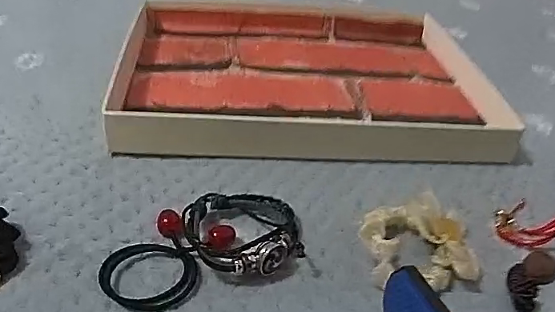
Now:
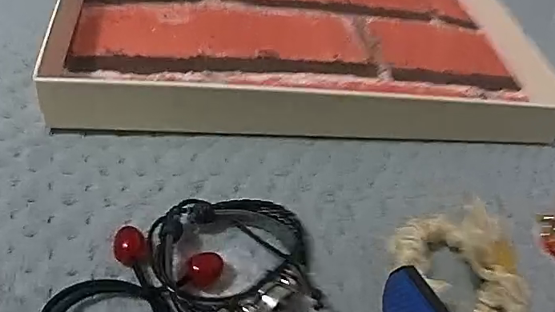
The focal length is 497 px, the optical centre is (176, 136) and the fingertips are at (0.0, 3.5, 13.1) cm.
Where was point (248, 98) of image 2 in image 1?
[260, 128]
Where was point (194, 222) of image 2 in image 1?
[215, 208]
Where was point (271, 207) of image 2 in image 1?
[271, 200]
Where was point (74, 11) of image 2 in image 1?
[128, 74]
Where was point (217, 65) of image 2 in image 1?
[236, 112]
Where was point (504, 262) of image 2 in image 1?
[450, 233]
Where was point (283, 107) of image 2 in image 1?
[286, 136]
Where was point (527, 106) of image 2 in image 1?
[478, 129]
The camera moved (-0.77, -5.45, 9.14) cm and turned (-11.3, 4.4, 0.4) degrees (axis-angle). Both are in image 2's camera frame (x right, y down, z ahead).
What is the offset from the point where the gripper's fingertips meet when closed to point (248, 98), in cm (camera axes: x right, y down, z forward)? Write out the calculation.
Match in image 1: (260, 128)
Lens distortion: small
Corrected for the turn = (260, 128) rotated by (11.3, -4.4, -0.4) degrees = (222, 28)
Disparity in y = 28 − 98 = -70 px
Pixels from centre = 28 − 136 = -108 px
Depth = (focal length × move down − pixels from centre × move ahead) / disparity = (497 × (-5.45) − (-108) × 9.14) / (-70) = (-2708.65 − (-987.12)) / (-70) = -1721.53 / (-70) = 24.6 cm
Right of the camera = (x − centre x) × depth / focal length = (248 − 176) × 24.6 / 497 = 3.6 cm
Down from the camera = (y − centre y) × depth / focal length = (98 − 136) × 24.6 / 497 = -1.9 cm
From the fingertips = (right, down, depth) − fingertips = (3.6, -1.9, 24.6) − (0.0, 3.5, 13.1) = (3.6, -5.4, 11.5) cm
Between the fingers? no
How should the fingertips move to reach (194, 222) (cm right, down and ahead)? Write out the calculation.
Match in image 1: (215, 208)
Lens distortion: small
Corrected for the turn = (215, 208) rotated by (11.3, -4.4, -0.4) degrees = (177, 109)
Disparity in y = 109 − 222 = -113 px
Pixels from centre = 109 − 136 = -27 px
Depth = (focal length × move down − pixels from centre × move ahead) / disparity = (497 × (-5.45) − (-27) × 9.14) / (-113) = (-2708.65 − (-246.78)) / (-113) = -2461.87 / (-113) = 21.8 cm
Right of the camera = (x − centre x) × depth / focal length = (194 − 176) × 21.8 / 497 = 0.8 cm
Down from the camera = (y − centre y) × depth / focal length = (222 − 136) × 21.8 / 497 = 3.8 cm
From the fingertips = (right, down, depth) − fingertips = (0.8, 3.8, 21.8) − (0.0, 3.5, 13.1) = (0.8, 0.3, 8.7) cm
Between the fingers? no
